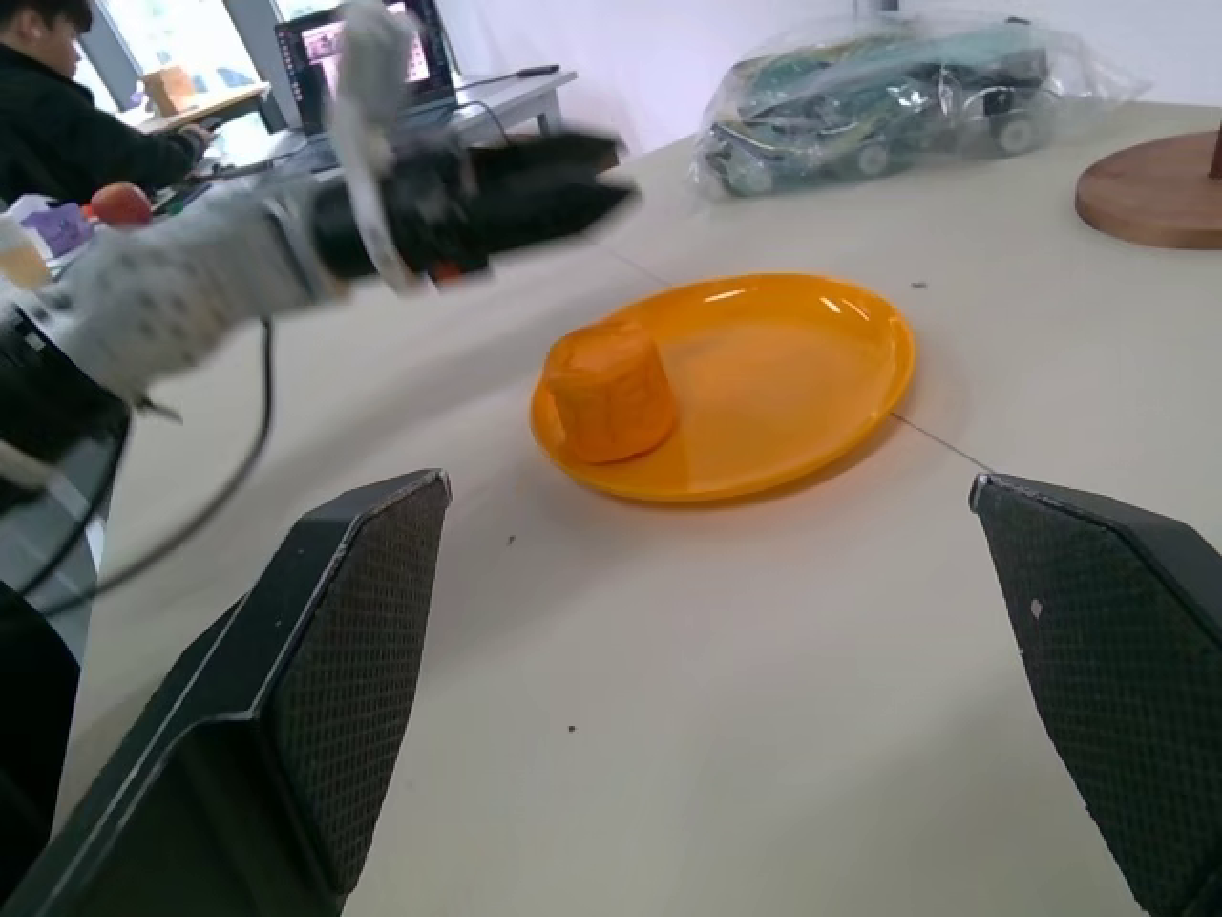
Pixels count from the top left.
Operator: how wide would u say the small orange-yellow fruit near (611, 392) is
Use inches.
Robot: 2.1 inches
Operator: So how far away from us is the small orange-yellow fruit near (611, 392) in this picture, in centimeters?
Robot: 34.6 centimeters
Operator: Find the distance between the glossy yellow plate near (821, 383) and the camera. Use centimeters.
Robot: 37.9 centimeters
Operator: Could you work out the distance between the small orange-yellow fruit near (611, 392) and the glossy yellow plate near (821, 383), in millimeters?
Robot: 111 millimeters
